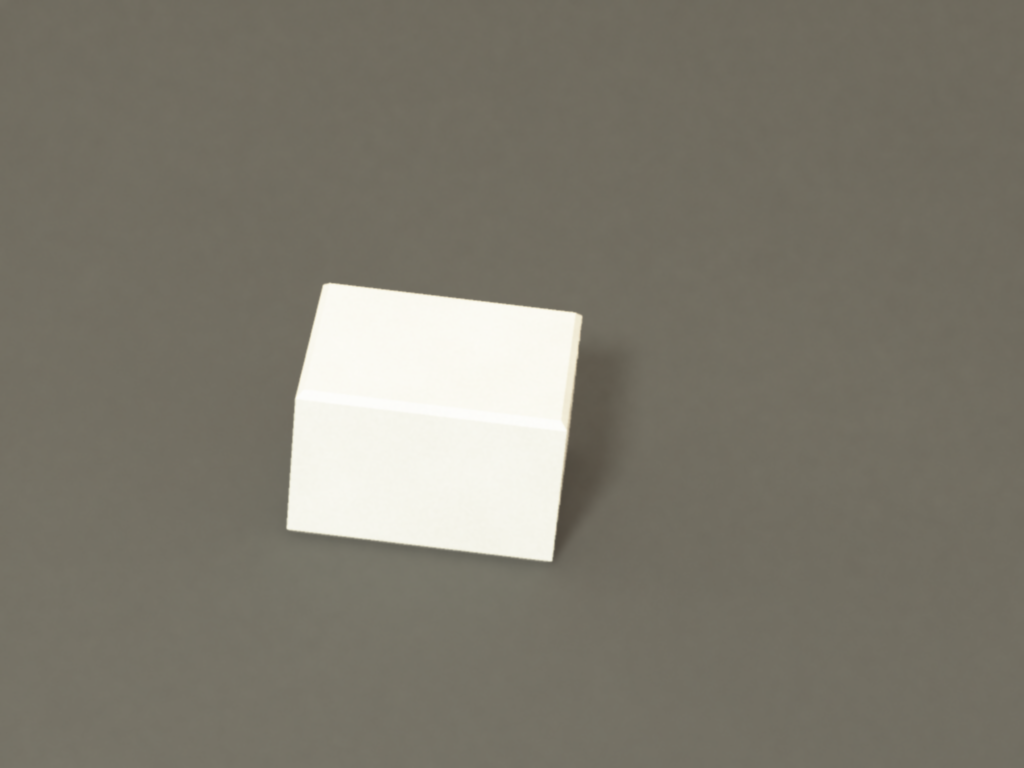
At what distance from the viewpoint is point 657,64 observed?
0.813 meters

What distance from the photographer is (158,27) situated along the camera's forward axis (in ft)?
2.650

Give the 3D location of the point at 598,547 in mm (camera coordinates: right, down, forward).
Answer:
(15, 28, 665)

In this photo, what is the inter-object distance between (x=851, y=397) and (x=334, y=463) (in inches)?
4.39

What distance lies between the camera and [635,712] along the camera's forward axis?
0.627 meters

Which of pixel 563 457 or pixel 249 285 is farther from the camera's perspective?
pixel 249 285

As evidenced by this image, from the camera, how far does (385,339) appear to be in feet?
2.166

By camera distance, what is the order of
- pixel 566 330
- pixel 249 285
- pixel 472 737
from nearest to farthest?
pixel 472 737 → pixel 566 330 → pixel 249 285

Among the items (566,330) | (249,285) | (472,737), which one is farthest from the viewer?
(249,285)

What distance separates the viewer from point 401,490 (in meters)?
0.653

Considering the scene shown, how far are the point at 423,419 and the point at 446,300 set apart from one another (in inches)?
1.36

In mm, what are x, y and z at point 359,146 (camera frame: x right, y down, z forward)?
(-31, -48, 773)

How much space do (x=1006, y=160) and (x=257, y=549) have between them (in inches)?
8.36

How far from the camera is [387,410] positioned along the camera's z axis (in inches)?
25.37

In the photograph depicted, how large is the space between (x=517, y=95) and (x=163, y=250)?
9.9 cm

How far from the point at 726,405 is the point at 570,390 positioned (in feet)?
0.197

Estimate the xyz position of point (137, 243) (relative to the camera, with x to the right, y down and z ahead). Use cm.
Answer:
(-7.2, -2.7, 73.5)

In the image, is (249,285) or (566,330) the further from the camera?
(249,285)

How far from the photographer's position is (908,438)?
2.303ft

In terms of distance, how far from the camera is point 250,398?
69.4 cm

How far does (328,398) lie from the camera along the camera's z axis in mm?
645

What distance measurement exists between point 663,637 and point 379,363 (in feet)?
0.220
